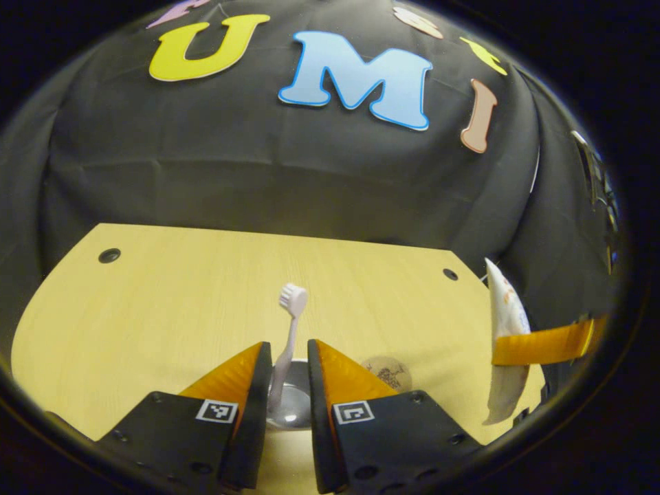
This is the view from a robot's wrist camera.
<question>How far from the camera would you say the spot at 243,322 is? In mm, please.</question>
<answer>The depth is 312 millimeters.</answer>
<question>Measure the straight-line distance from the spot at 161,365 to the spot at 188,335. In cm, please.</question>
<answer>About 7.1 centimeters apart.</answer>
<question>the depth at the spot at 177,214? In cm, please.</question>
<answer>Around 50.2 centimeters.</answer>
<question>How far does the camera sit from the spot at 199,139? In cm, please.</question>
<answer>Roughly 43.1 centimeters from the viewpoint.</answer>
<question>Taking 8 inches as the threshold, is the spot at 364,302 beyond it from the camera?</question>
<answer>Yes</answer>
